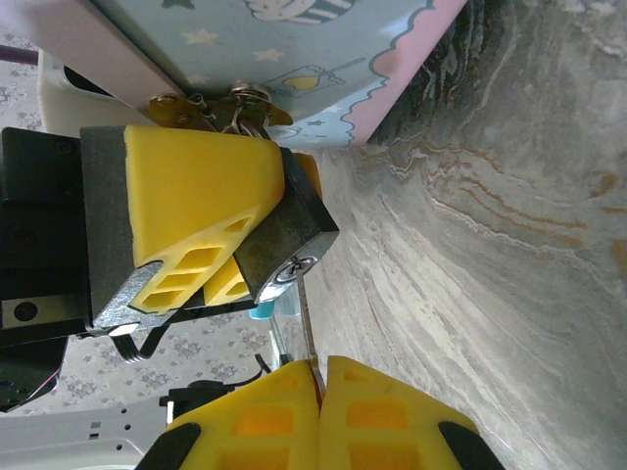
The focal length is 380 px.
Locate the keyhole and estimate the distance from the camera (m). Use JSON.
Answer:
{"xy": [294, 269], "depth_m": 0.091}

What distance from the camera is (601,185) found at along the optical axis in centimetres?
7.1

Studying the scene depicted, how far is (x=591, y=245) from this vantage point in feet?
0.240

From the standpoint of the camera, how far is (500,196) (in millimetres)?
97

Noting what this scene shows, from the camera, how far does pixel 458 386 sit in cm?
12.1

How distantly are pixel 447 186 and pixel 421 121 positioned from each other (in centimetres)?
2.8

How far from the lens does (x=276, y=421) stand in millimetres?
72

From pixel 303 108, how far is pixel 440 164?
1.88 inches

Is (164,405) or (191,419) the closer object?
(191,419)

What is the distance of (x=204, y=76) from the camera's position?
8.7 centimetres

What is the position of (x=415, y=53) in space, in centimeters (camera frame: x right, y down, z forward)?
(2.4, -4.4, 9.3)

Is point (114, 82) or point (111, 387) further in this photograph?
point (111, 387)

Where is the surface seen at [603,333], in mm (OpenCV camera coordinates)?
(55, 19, 72)

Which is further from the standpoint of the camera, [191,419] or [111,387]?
[111,387]

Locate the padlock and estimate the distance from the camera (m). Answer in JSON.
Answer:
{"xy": [286, 233], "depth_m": 0.084}

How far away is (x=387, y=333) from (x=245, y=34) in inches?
5.50

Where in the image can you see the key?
(307, 328)

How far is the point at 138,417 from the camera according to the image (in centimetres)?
39.1

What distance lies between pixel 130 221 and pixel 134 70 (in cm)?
3.2

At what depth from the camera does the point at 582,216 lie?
0.245ft
